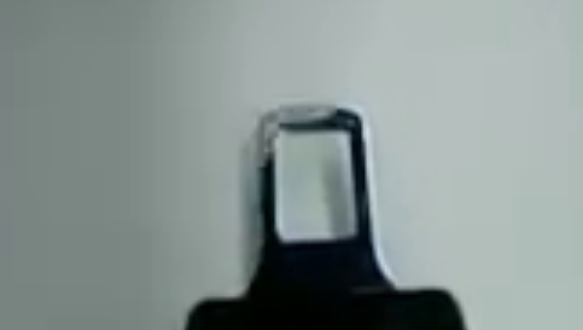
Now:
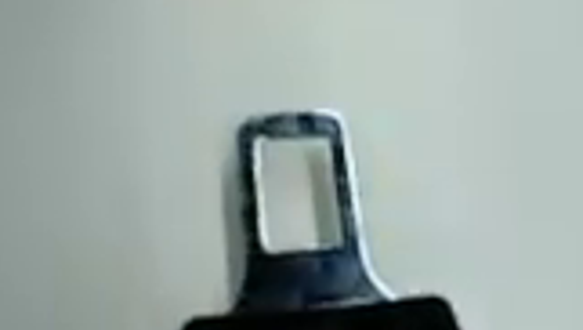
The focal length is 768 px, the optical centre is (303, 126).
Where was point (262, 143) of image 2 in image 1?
moved
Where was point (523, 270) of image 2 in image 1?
out of view
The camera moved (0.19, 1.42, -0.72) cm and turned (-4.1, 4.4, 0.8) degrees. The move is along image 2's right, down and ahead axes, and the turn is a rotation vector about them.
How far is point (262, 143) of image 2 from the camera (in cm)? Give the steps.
Same point in image 1: it moved, so can't triangulate
Estimated depth ≈ 15.5 cm
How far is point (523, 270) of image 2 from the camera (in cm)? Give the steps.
Same point in image 1: out of view, so can't triangulate
Estimated depth ≈ 14.7 cm
